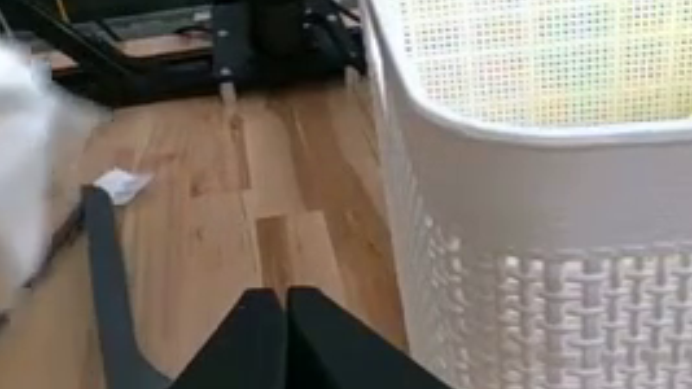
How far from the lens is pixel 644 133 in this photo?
0.171 metres

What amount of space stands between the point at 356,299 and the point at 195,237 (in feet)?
0.416

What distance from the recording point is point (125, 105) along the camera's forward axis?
743 mm

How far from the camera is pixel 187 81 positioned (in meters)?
0.746

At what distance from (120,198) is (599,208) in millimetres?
471

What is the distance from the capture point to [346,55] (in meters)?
0.746

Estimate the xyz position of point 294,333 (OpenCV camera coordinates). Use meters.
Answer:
(-0.006, 0.015, 0.090)

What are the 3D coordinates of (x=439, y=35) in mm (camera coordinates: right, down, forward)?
(46, -82, 443)

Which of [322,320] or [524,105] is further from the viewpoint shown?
[524,105]

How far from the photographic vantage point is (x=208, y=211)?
56.8 centimetres

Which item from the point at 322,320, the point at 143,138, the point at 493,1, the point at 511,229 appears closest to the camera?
the point at 322,320

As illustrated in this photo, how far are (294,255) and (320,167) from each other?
0.112 m

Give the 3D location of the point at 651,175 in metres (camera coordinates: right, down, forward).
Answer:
(0.056, -0.004, 0.167)

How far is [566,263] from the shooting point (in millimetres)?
181

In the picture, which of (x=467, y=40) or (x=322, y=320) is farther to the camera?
(x=467, y=40)

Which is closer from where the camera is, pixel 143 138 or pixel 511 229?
pixel 511 229

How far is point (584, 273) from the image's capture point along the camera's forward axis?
182 millimetres

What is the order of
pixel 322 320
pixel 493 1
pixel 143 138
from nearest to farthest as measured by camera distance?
pixel 322 320 → pixel 493 1 → pixel 143 138

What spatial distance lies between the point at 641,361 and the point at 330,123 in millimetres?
491

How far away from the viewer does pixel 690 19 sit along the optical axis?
1.506 feet

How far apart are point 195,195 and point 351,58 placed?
226 millimetres

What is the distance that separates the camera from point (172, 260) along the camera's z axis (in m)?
0.519

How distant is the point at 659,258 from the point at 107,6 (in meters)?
1.002
